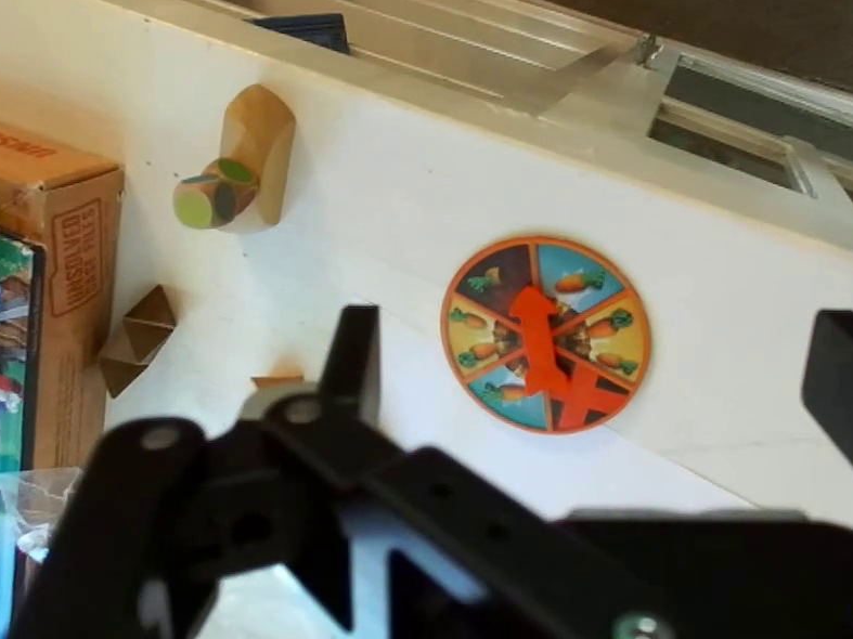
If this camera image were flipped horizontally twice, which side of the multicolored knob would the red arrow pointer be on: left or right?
right
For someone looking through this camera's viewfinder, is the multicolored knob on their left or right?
left
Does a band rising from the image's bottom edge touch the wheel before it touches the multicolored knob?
yes
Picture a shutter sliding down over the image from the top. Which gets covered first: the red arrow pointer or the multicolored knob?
the multicolored knob
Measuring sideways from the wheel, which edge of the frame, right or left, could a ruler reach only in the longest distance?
left
